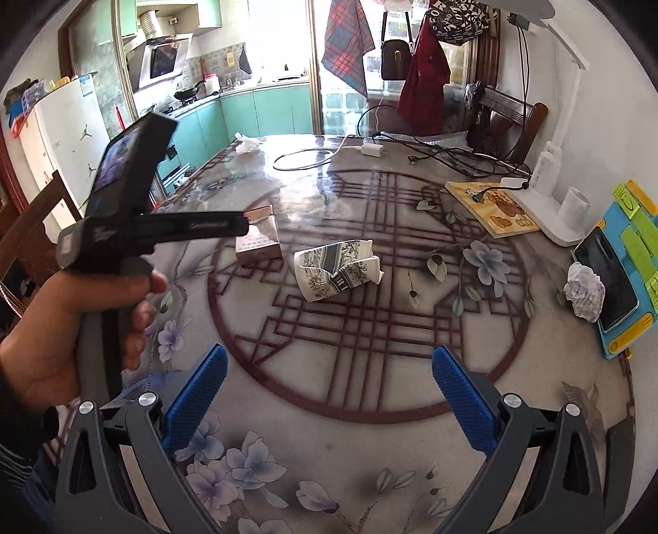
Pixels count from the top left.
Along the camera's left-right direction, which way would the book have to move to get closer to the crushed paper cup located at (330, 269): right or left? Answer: left
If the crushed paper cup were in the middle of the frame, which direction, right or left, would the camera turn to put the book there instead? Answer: right
